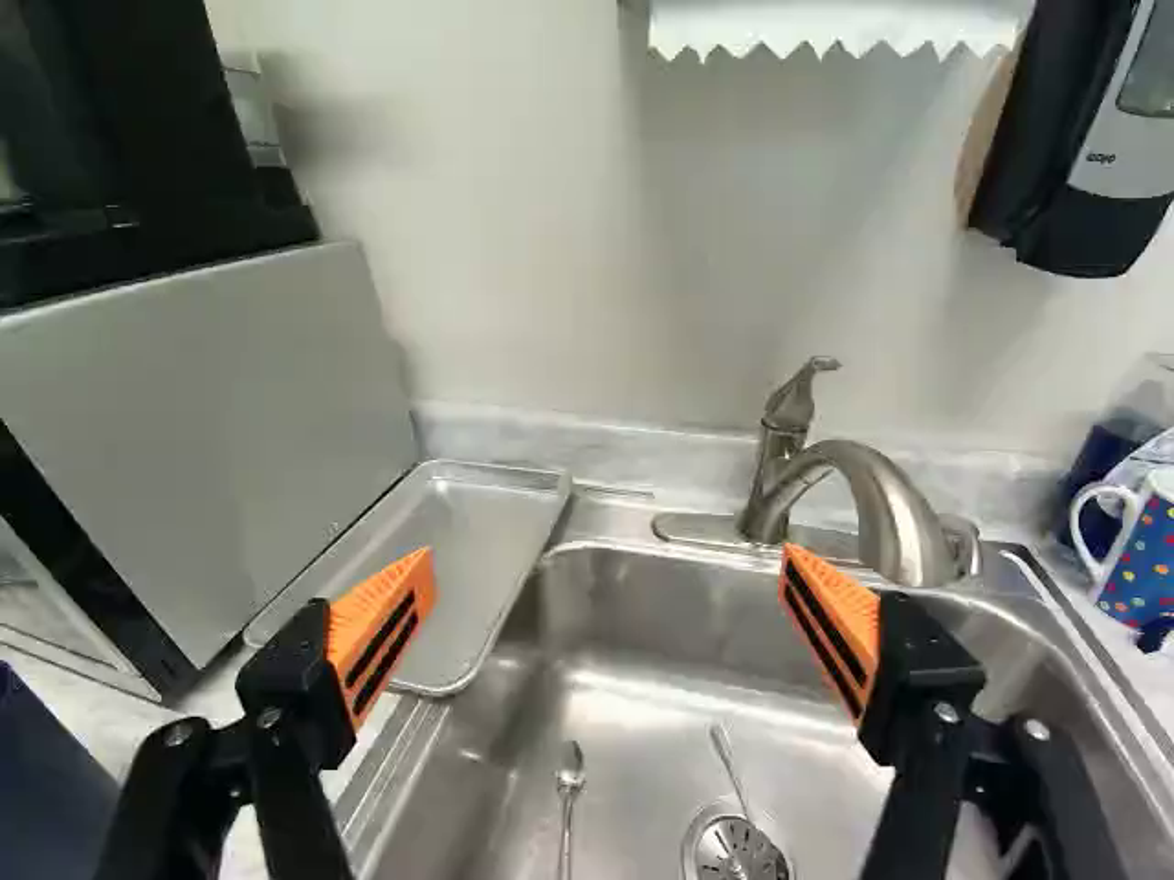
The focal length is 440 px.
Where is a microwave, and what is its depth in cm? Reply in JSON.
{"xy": [206, 420], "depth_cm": 34.9}
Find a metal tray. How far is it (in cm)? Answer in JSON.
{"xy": [487, 517], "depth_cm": 57.8}
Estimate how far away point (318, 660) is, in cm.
11.2
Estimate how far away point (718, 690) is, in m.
0.56
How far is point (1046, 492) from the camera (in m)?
0.51
